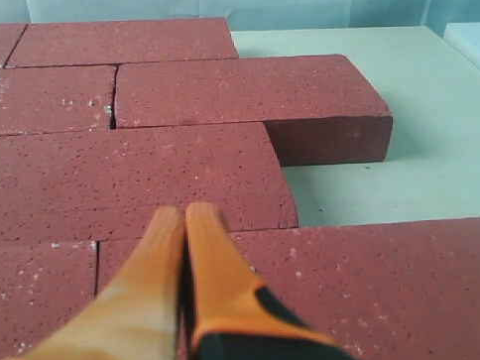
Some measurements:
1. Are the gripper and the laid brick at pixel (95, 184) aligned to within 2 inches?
no
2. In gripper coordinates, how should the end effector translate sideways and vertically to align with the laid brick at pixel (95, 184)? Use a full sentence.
It's 62 millimeters left and 94 millimeters down in the gripper's frame.
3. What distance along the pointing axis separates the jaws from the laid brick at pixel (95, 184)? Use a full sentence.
In the pointing direction, the distance still to close between the jaws and the laid brick at pixel (95, 184) is 200 millimeters.
